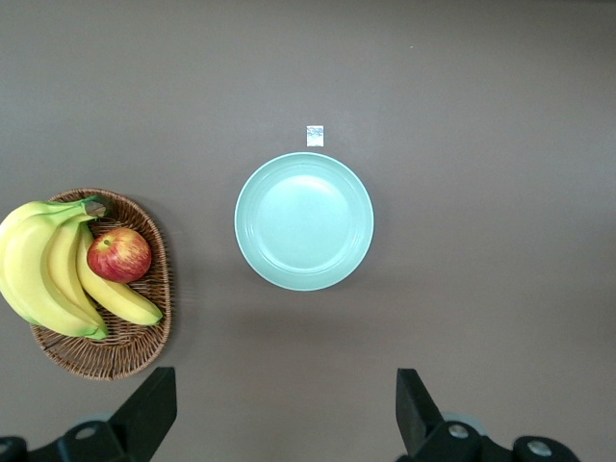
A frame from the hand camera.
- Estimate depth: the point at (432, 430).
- approximately 111 mm
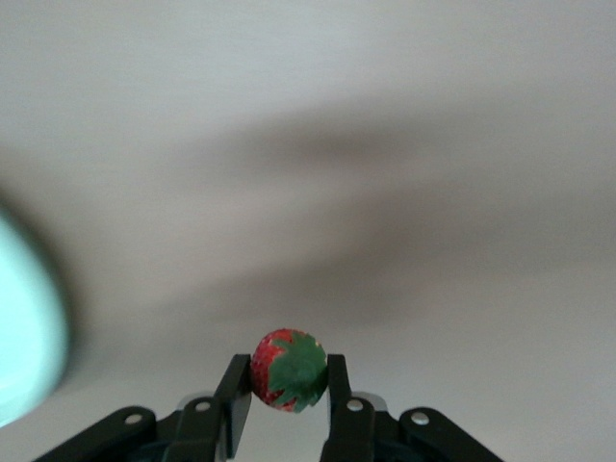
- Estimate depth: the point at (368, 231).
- approximately 223 mm
